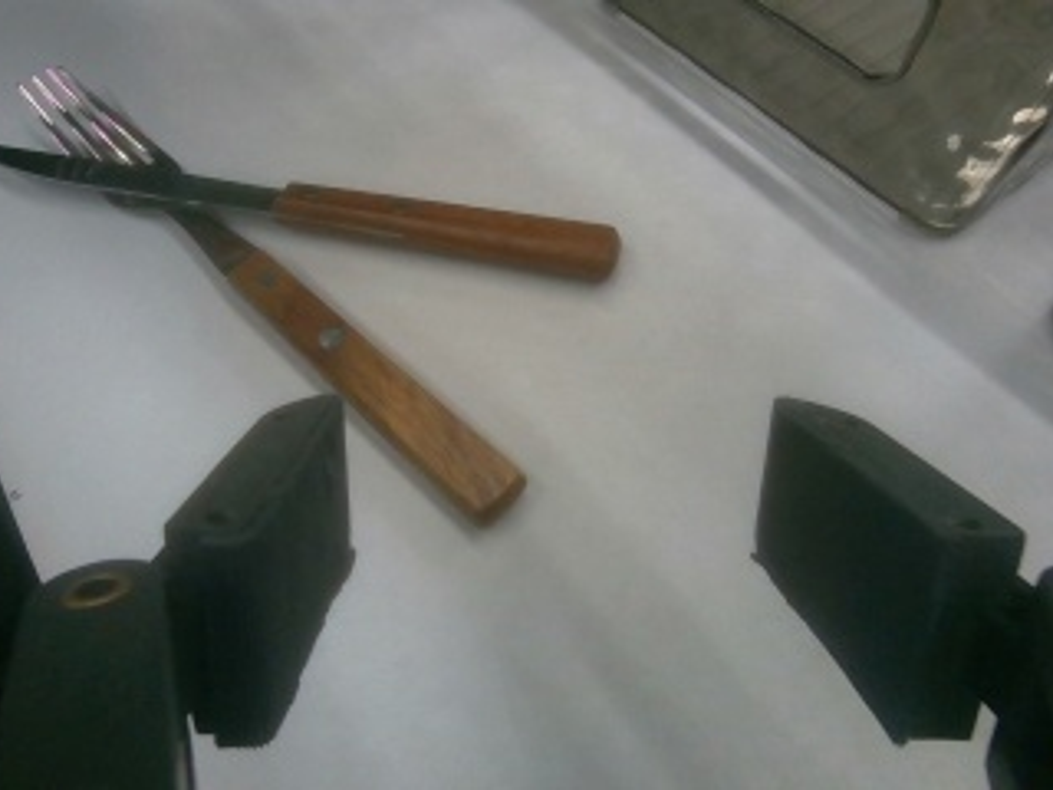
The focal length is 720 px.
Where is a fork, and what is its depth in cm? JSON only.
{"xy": [97, 133], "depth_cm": 23.2}
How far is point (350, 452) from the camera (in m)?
0.178
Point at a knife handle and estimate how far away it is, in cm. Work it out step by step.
Pixel: (564, 248)
Endpoints: (279, 200), (616, 256)
Span in the image = √((616 − 279)² + (256 − 200)²) = 342 px
Real span ≈ 9.7 cm
Depth = focal length × real span ÷ span in the image = 720 × 9.7 ÷ 342 = 20.4 cm
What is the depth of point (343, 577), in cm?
10.0
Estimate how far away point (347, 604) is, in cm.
16.1
